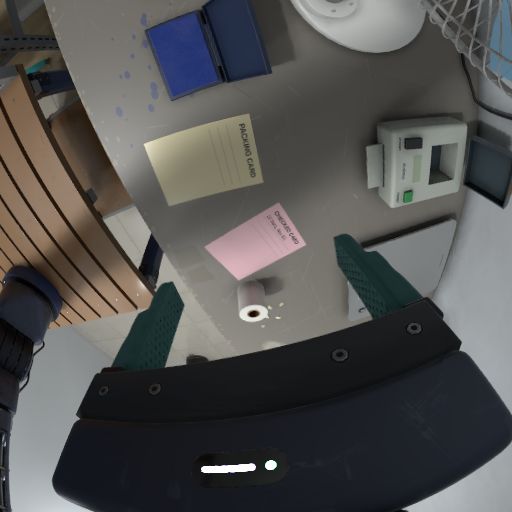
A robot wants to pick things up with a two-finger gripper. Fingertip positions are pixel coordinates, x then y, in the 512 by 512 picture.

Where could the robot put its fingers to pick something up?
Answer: [[233, 303], [271, 298]]

